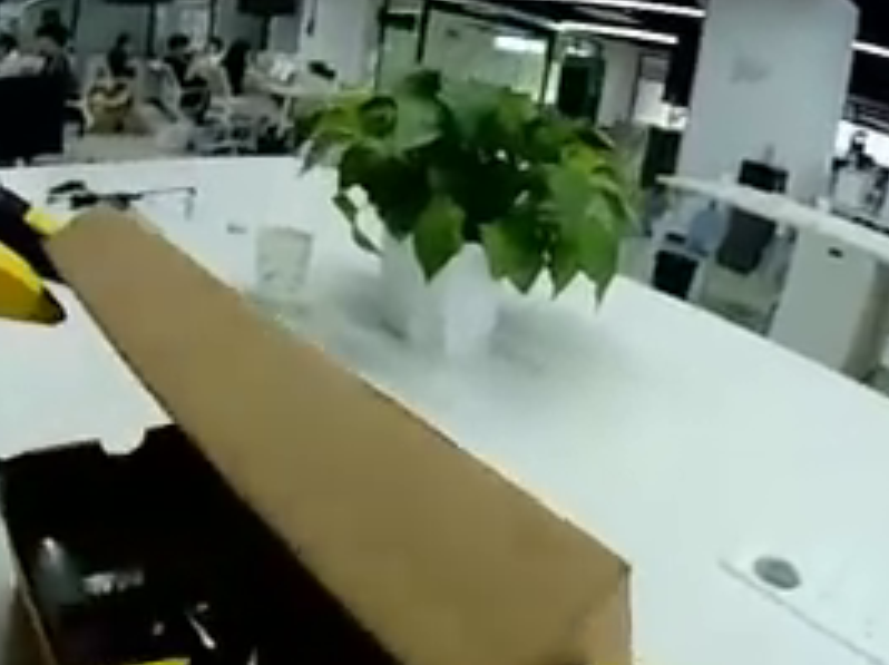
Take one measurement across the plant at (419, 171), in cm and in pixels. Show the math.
Actual span ~ 35.4 cm
Endpoints: (304, 142), (631, 227)
Span in the image = sqrt((631 - 304)**2 + (227 - 142)**2) = 338 px
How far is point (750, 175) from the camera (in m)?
4.630
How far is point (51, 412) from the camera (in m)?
0.538
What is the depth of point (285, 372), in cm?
17.9
